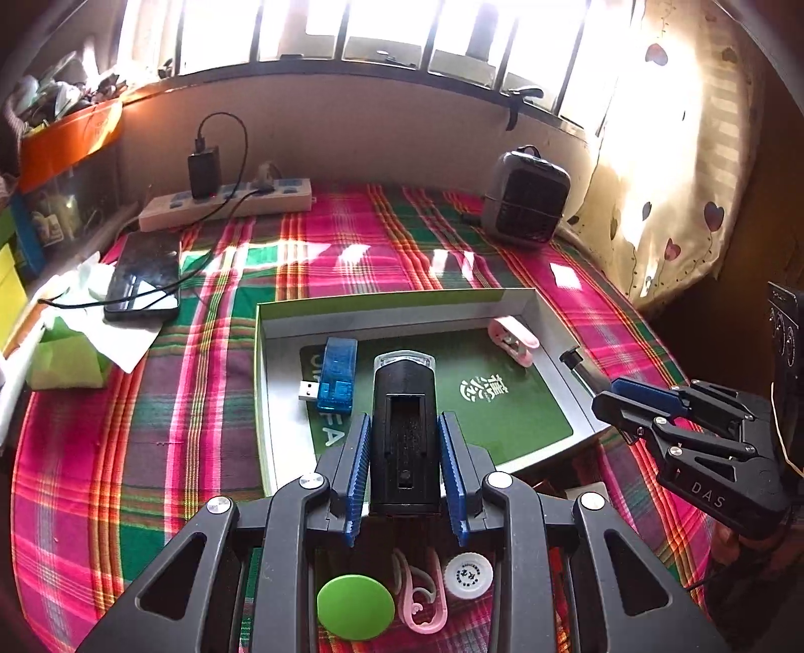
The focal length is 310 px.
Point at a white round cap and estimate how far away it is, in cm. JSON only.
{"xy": [468, 575], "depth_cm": 12.1}
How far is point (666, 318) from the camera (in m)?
0.552
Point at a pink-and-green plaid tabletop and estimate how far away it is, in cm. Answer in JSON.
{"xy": [151, 427], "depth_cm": 15.2}
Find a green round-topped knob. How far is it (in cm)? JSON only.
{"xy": [356, 607], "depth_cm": 9.5}
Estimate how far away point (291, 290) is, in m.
0.264
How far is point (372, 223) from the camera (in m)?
0.384
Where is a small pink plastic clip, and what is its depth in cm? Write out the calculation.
Location: (512, 339)
Edge pixels: (503, 351), (525, 327)
Size in the image = √((525 − 503)² + (351 − 327)²) = 33 px
Actual size ≈ 2.7 cm
Distance from the camera = focal length × actual size / size in the image = 310 × 2.7 / 33 = 25.4 cm
